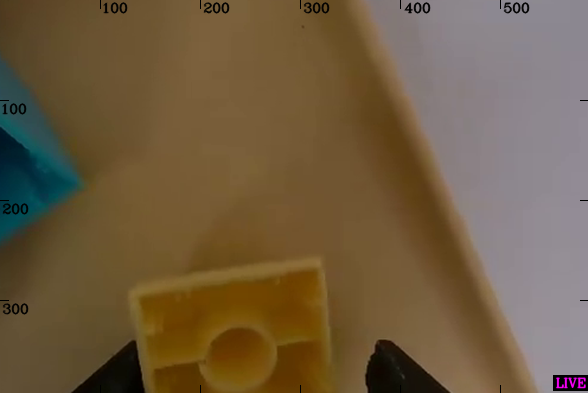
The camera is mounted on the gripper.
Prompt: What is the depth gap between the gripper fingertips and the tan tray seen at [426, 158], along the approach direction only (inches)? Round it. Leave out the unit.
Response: 1

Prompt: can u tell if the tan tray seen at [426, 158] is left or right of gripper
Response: right

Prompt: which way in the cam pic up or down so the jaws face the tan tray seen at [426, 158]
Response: up

